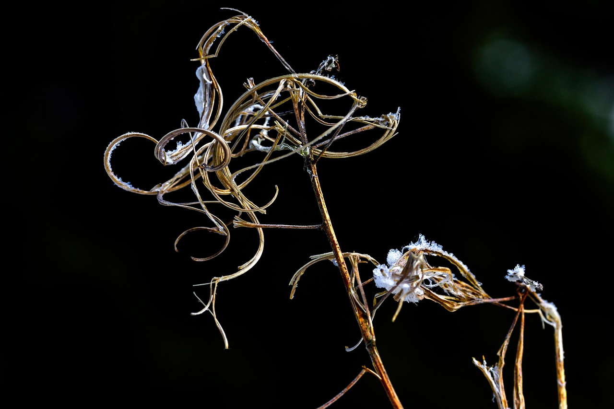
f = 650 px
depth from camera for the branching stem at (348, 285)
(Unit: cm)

approx. 18.1 centimetres

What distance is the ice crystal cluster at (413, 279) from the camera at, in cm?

approx. 17.5 centimetres

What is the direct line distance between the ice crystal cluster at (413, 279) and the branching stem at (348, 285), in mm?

approx. 18 millimetres

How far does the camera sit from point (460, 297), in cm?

approx. 18.7 centimetres

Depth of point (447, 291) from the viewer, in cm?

approx. 18.8 centimetres

